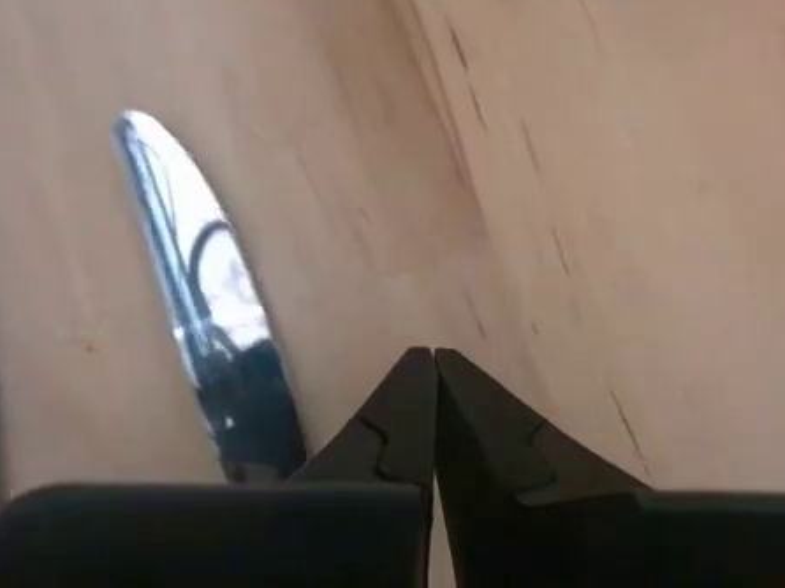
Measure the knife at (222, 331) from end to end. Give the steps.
Actual size ≈ 8.2 cm
Edge pixels: (151, 116), (268, 468)
Size in the image = sqrt((268 - 151)^2 + (468 - 116)^2) = 371 px
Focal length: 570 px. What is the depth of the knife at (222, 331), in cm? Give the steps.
Distance from the camera = focal length * actual size / size in the image = 570 * 8.2 / 371 = 12.6 cm
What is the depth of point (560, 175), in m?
0.13
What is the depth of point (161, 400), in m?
0.12
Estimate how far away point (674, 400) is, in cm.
12.4
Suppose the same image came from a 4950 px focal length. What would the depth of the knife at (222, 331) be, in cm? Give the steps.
Distance from the camera = focal length * actual size / size in the image = 4950 * 8.2 / 371 = 109.4 cm
